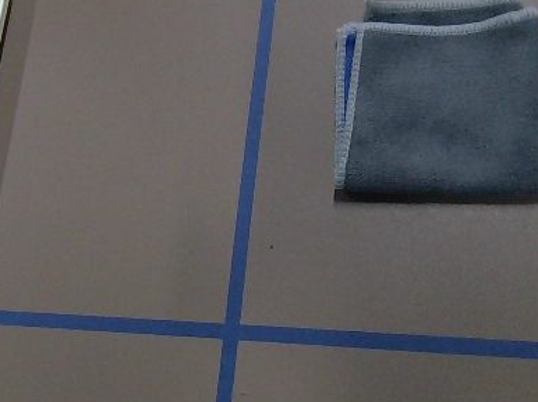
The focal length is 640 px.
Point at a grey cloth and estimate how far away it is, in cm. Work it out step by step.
Location: (439, 78)
Edges: (440, 0), (440, 199)
Size in the image = 199 - 0 = 199 px
Physical size ≈ 13.5 cm
Depth = focal length × physical size / size in the image = 640 × 13.5 / 199 = 43.4 cm
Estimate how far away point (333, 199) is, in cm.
41.7
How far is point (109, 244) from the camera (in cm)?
44.2
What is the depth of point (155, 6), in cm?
48.3
